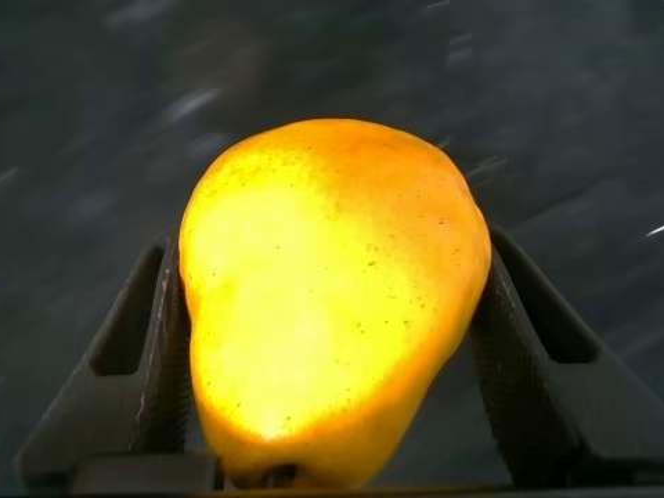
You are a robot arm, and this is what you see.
### If I'm looking through this camera, how far away is the pear located at (329,296)?
A. 51 mm
B. 142 mm
C. 101 mm
D. 72 mm
D

### How much distance separates the camera from pixel (83,371)?
A. 48 mm
B. 75 mm
B

### i need the depth for pixel (342,450)
A. 66 mm
B. 139 mm
C. 96 mm
A

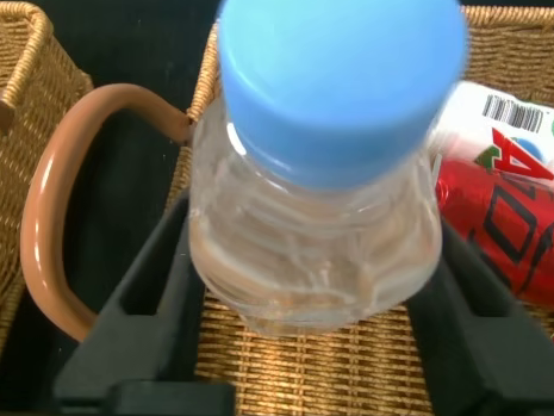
### If I'm looking through this camera, how far away is the red packet located at (523,221)?
A. 359 mm
B. 90 mm
C. 180 mm
C

### How much distance separates the camera from pixel (379,61)?
A. 29 mm
B. 61 mm
B

### i need the depth for pixel (0,395)
A. 217 mm
B. 425 mm
A

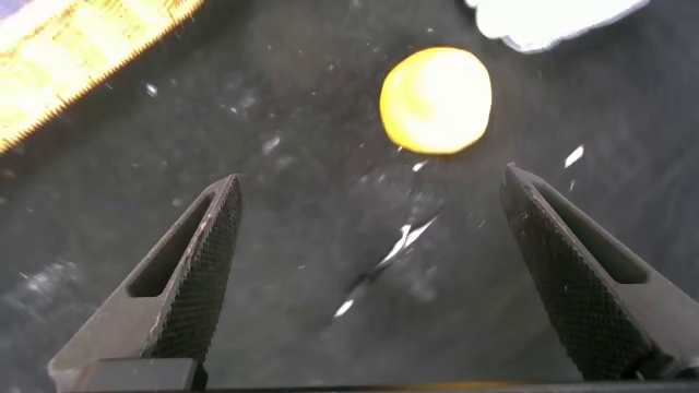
### If I'm looking through this camera, how far away is the white tear located at (399,241)?
A. 170 mm
B. 255 mm
C. 113 mm
B

### How much distance separates the camera from pixel (639,171)?
A. 446 mm
B. 286 mm
B

### i need the depth for pixel (308,371)
A. 239 mm
B. 509 mm
C. 2302 mm
D. 1082 mm
A

